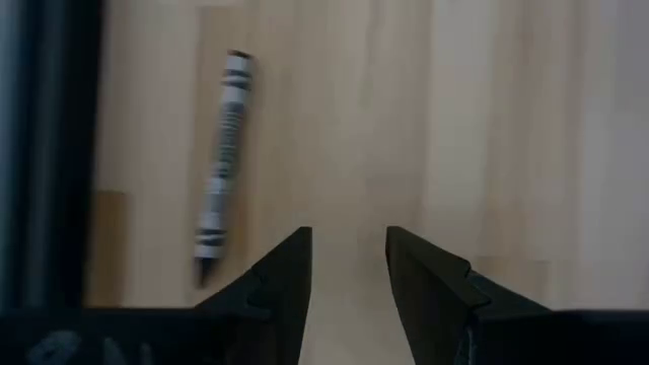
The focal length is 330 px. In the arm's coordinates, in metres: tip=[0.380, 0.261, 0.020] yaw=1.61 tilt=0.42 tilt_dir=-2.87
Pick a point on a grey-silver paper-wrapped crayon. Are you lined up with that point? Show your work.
Grey-silver paper-wrapped crayon: pixel (210, 234)
Spot straight below the gripper: (357, 238)
Gap right in the picture ≈ -0.056 m
Gap up in the picture ≈ 0.001 m
Picture right, in the arm's axes = (cos(yaw), sin(yaw)) = (cos(1.61), sin(1.61)) = (-0.039, 0.999)
Picture up, in the arm's axes = (-sin(yaw), cos(yaw)) = (-0.999, -0.039)
Move = gap right × picture right + gap up × picture up = -0.056 × (-0.039, 0.999) + 0.001 × (-0.999, -0.039) = (0.001, -0.056) m
Target = tip + move = (0.380, 0.261) + (0.001, -0.056) = (0.381, 0.205) m
Distance to move = √(0.001² + (-0.056)²) = 0.056 m
Lined up (within 0.02 m)? 0.056 ≥ 0.02, so no
